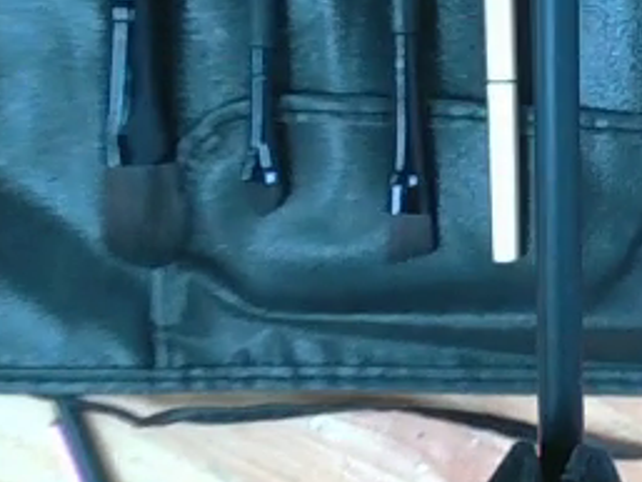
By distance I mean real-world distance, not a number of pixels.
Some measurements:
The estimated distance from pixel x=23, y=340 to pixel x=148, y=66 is 7.6 cm.
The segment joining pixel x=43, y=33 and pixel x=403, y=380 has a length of 11.2 cm.
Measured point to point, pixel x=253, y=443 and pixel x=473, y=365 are 6.3 cm apart.
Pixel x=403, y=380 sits 26.7 cm from the camera.
